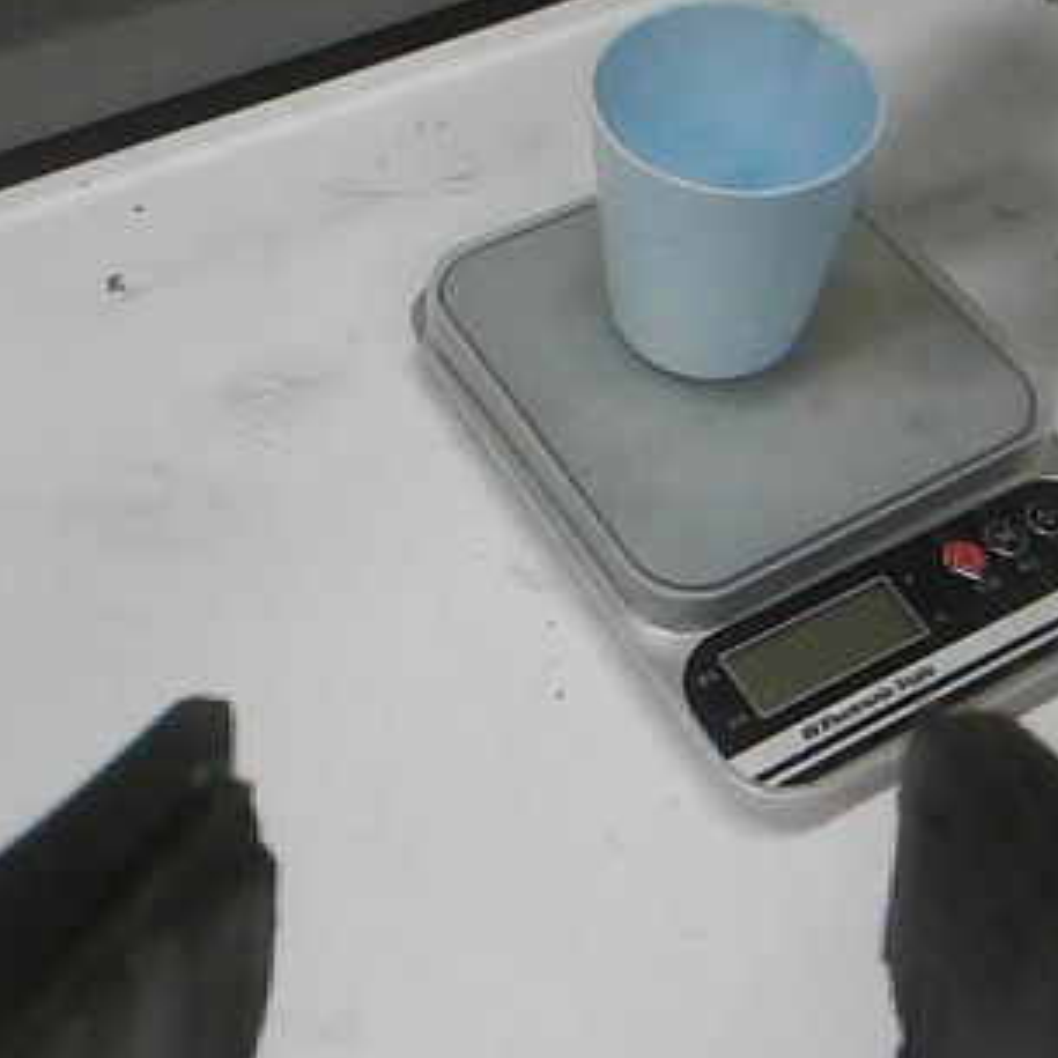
In this photo, which way must the cup travel vertically to reach the scale near column 848, row 542: up or down? Answer: Down
Is the cup narrow enough for the robot's fingers, which open to 40 mm? True or false? Answer: False
